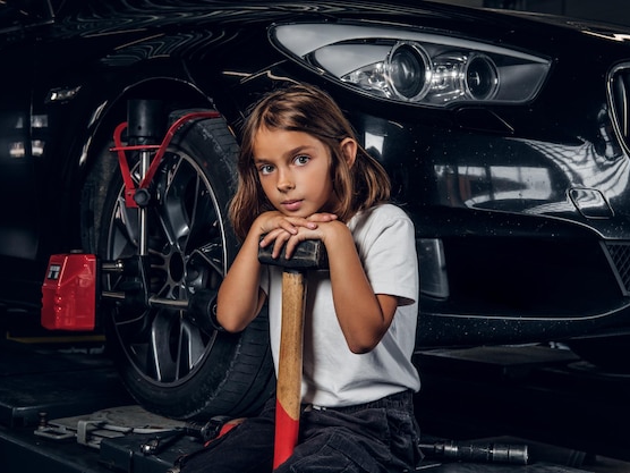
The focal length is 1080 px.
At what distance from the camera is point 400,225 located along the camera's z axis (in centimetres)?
180

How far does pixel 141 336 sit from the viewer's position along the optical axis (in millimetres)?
2703

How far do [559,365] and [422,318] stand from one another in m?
1.56

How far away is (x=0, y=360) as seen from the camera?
136 inches

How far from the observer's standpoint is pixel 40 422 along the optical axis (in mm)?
2610

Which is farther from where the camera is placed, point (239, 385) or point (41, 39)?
point (41, 39)

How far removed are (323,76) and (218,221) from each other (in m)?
0.42

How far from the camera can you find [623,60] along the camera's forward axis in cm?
249

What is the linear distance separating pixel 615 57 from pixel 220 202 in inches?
38.2

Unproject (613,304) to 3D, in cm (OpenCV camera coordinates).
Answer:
(65, 15, 233)

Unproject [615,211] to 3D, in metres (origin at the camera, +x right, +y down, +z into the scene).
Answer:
(0.65, -0.05, 2.33)

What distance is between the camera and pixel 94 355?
376 centimetres

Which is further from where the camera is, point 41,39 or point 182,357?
point 41,39

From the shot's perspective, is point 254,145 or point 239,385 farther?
point 239,385

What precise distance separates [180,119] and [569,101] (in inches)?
34.8

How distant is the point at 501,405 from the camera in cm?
323

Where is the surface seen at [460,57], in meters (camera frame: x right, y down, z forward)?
(0.32, -0.39, 2.35)

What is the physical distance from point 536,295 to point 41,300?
4.81ft

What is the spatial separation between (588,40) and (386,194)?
0.89 metres

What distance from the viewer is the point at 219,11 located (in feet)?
8.75

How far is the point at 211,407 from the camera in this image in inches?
94.1

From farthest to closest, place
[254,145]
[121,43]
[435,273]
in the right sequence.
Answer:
[121,43], [435,273], [254,145]

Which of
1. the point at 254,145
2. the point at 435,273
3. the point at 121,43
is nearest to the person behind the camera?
the point at 254,145
